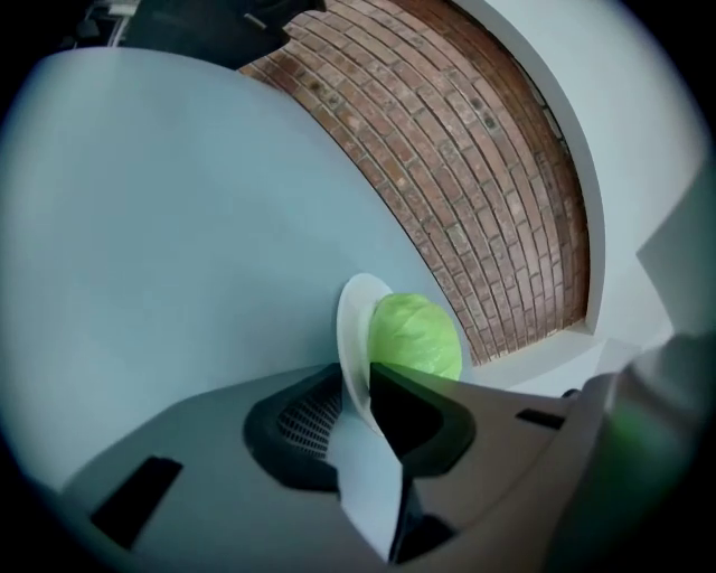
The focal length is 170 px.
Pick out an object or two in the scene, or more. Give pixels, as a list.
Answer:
- cabbage (416,337)
- plate (355,337)

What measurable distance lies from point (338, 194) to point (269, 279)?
0.707 feet

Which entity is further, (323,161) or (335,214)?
(323,161)

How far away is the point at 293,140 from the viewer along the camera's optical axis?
227 millimetres

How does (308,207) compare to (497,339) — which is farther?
(497,339)

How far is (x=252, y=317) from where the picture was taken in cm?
8.7

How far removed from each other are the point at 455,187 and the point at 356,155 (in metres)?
0.327

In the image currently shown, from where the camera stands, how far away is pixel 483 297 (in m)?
0.595

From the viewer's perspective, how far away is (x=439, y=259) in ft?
1.865

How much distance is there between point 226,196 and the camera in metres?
0.100

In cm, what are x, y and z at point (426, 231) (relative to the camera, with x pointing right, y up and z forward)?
(23.3, 17.9, 53.0)

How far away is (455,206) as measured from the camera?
465mm

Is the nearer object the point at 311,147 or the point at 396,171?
the point at 311,147

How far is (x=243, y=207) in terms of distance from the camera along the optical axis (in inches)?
4.32

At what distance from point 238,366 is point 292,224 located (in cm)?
12.4

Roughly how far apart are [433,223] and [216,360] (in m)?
0.600

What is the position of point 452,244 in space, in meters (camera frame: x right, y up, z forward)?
(0.328, 0.137, 0.530)

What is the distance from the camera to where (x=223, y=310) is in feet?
0.247
